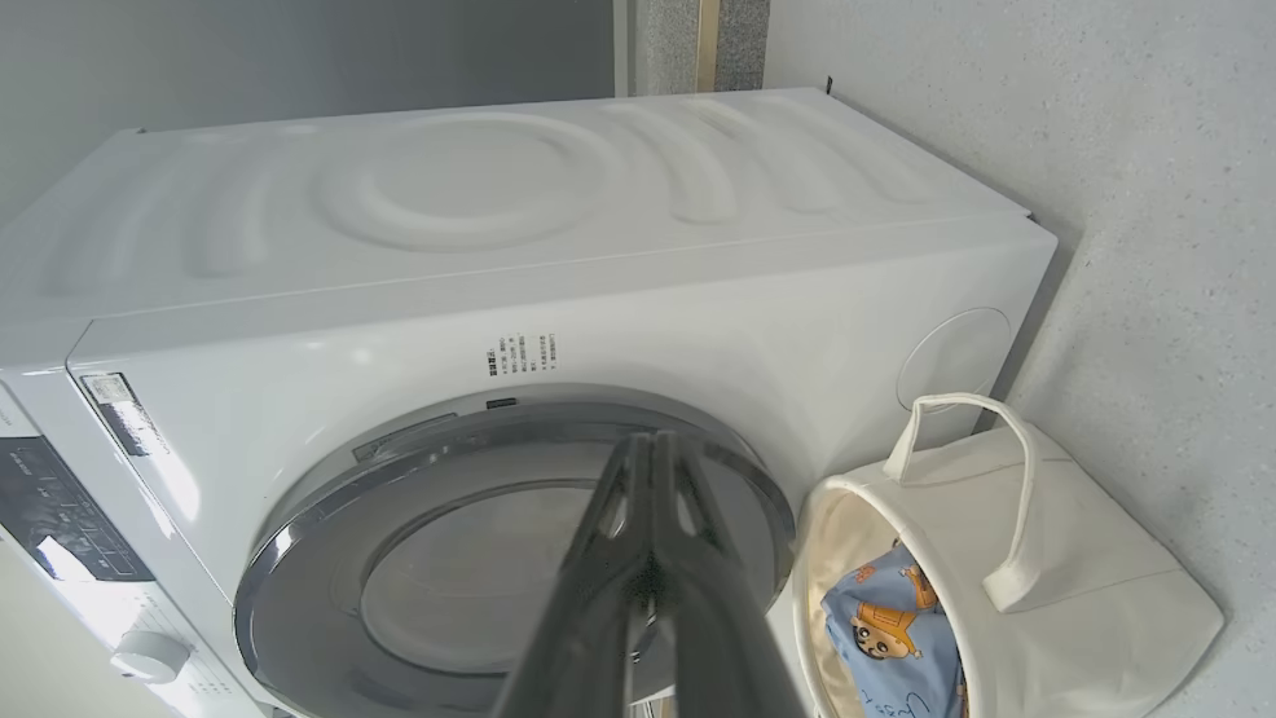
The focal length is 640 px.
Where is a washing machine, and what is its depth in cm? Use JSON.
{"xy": [280, 373], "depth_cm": 40.2}
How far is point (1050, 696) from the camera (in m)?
0.41
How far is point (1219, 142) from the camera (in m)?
0.41
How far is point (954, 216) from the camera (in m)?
0.53
